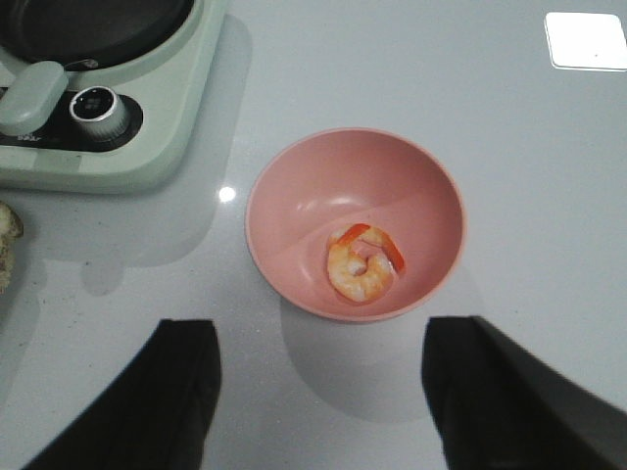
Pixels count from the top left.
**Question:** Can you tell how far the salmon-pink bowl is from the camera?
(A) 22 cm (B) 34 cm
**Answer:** (B)

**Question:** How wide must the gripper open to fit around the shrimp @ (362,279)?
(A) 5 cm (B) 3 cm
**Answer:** (A)

